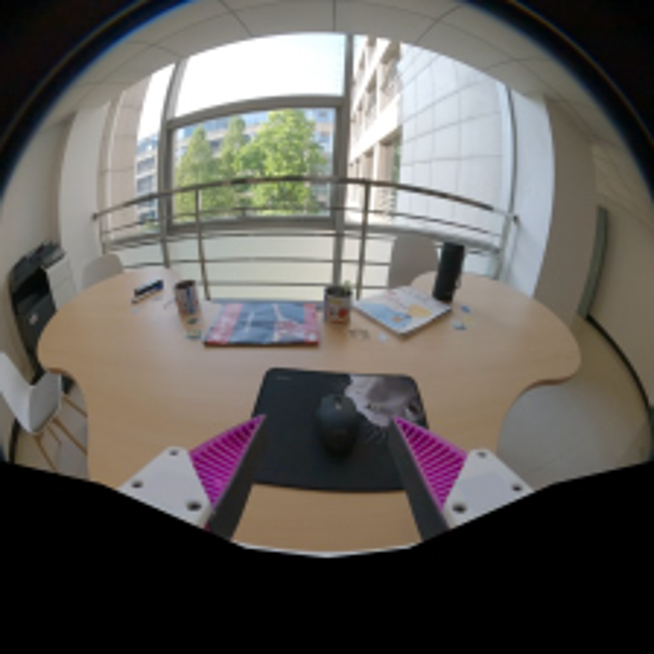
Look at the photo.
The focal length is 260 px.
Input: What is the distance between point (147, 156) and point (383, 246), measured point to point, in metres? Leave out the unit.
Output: 2.39
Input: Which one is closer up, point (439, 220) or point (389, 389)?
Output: point (389, 389)
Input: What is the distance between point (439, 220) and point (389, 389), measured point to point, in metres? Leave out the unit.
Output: 1.80
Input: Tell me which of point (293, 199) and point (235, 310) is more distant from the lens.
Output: point (293, 199)
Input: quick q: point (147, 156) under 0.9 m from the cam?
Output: No.
